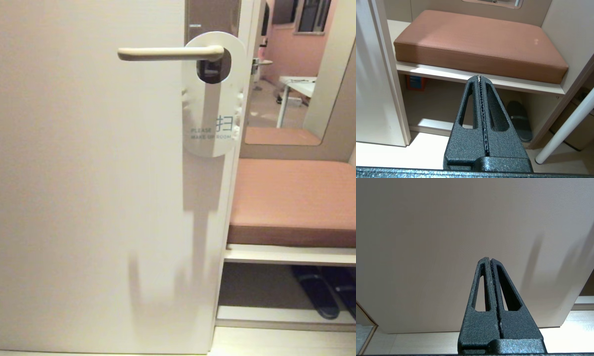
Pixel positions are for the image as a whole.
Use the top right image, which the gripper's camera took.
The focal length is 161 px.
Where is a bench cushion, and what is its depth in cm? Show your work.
Position in the image: (477, 39)
Edges: (401, 33), (561, 56)
Apparent span = √((561 - 401)² + (56 - 33)²) = 162 px
True span ≈ 66.5 cm
Distance from the camera = focal length · true span / apparent span = 161 · 66.5 / 162 = 66.1 cm
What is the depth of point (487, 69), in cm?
64.5
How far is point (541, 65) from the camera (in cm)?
61.1
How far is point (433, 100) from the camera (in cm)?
99.9
